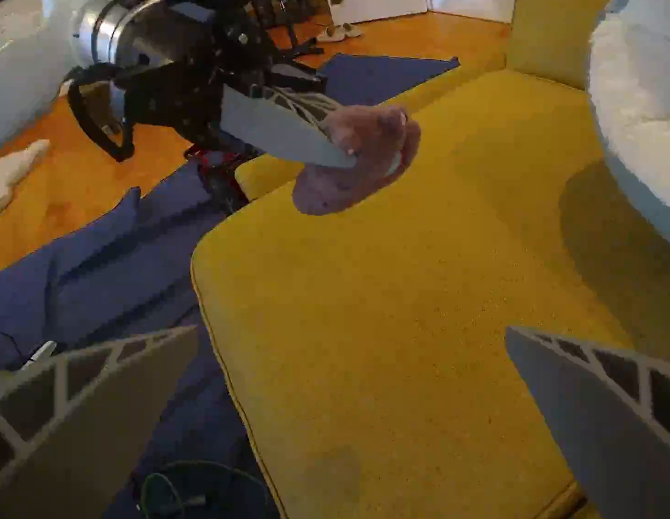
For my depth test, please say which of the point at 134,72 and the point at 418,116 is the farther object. the point at 418,116
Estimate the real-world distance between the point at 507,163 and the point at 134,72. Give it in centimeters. approximately 49.0 cm
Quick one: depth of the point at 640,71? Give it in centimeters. approximately 35.5 cm
